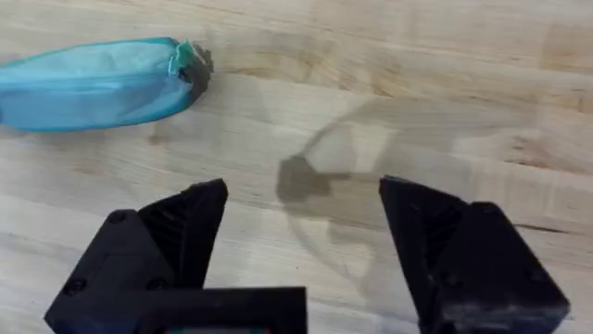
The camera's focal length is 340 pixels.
Q1. Compute the depth of pixel (20, 82) in camera coordinates.
A1. Approx. 291 mm.

Q2. How far back from the lens is pixel (332, 50)?
A2. Approx. 341 mm.

Q3. Estimate how far from the lens pixel (296, 246) is.
A3. Approx. 362 mm.

Q4. Is pixel (57, 125) out past 150 mm from the camera? Write 1 for yes and 0 for no.
A4. 1

Q5. How far from pixel (442, 186) is pixel (465, 132)?
A5. Approx. 58 mm.

Q6. Judging from the image, how far is pixel (332, 50) from pixel (20, 82)?
A6. Approx. 280 mm.

Q7. Distance of pixel (442, 186) from the lens?
A7. Approx. 336 mm.

Q8. Work out how far pixel (465, 132) is from the camera's viewpoint.
A8. Approx. 329 mm.

